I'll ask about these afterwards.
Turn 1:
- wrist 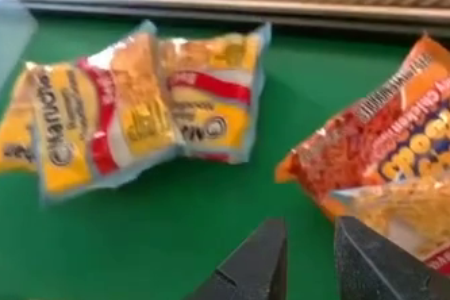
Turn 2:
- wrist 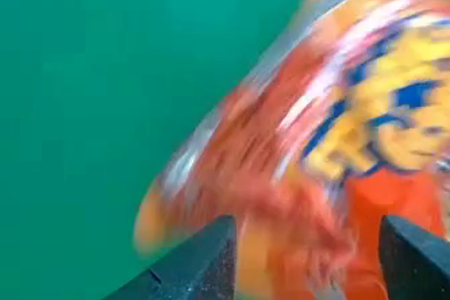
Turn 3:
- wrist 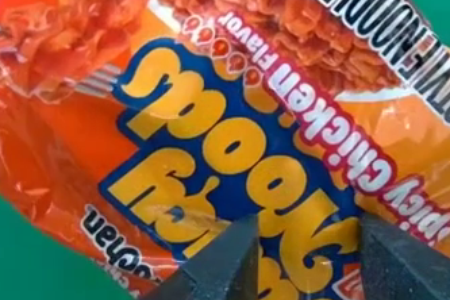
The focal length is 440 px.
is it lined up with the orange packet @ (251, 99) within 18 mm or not nope
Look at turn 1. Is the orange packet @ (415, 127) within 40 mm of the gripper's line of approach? nope
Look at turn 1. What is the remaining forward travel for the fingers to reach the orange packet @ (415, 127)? 181 mm along the approach axis.
